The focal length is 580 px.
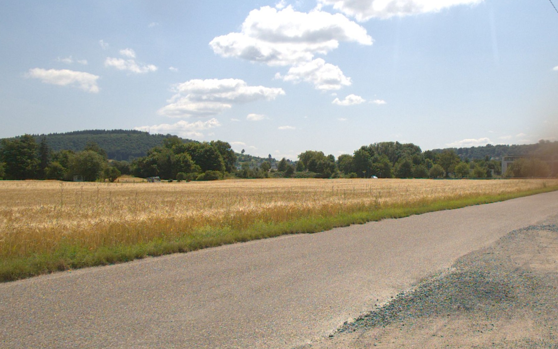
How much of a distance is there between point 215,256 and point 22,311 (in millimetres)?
4255

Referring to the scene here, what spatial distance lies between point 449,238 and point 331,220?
391 centimetres

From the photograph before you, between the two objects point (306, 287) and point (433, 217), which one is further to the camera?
point (433, 217)

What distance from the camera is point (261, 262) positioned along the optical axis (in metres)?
9.52

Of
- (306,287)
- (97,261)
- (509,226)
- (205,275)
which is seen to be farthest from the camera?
(509,226)

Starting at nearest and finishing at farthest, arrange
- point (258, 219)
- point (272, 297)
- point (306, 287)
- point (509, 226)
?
point (272, 297)
point (306, 287)
point (258, 219)
point (509, 226)

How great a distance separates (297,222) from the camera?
1587 centimetres

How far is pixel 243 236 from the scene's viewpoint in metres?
12.4

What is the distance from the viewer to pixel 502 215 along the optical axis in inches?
777

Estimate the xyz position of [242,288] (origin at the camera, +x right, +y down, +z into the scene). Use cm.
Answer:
(-47, 137, 734)

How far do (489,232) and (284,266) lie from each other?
7.53 meters

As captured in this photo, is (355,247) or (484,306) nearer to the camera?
(484,306)

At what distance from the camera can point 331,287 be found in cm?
762

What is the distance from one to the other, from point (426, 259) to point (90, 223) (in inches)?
255

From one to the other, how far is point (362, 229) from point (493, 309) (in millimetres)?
8930

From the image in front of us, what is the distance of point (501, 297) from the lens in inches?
272

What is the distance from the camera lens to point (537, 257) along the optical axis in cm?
1007

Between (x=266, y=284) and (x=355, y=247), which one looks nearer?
(x=266, y=284)

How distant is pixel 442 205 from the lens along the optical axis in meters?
24.9

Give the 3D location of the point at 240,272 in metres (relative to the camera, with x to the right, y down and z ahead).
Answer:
(-0.57, 1.38, 8.65)

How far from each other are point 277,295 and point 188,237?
5.05 meters

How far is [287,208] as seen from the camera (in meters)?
16.8

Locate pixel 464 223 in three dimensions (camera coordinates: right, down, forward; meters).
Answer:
(5.38, 1.36, 16.58)
